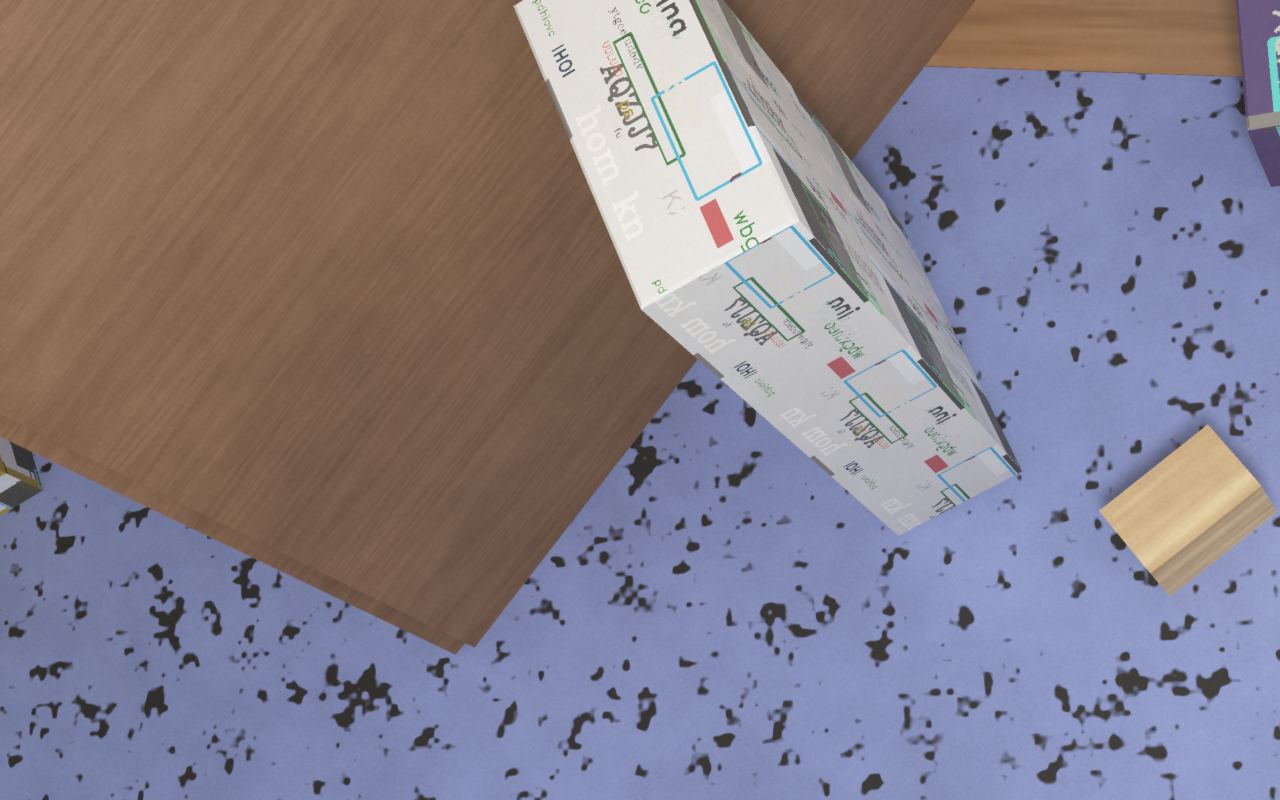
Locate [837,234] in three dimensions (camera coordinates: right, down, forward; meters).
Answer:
(0.045, -0.038, 0.554)

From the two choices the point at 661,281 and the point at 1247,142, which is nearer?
the point at 661,281

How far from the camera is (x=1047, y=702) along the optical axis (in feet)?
2.115

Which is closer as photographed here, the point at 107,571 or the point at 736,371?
the point at 736,371

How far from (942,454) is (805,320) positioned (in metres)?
0.106

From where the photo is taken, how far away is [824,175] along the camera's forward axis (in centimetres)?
58.9

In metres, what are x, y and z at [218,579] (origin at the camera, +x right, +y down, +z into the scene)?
(-0.132, 0.056, 0.761)

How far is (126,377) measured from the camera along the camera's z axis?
54.3 centimetres

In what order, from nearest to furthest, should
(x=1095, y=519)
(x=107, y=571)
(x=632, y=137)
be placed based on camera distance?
(x=632, y=137) → (x=1095, y=519) → (x=107, y=571)

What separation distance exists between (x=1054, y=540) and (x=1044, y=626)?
24 millimetres

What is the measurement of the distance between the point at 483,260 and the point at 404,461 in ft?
0.200

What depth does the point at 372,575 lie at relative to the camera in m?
0.657

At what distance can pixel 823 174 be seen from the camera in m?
0.588

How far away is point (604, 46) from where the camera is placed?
53.9 cm

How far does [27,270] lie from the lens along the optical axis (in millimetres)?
503

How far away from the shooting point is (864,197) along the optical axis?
649mm

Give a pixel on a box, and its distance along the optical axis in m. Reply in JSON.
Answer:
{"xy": [768, 249], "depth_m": 0.513}

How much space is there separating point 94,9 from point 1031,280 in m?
0.304
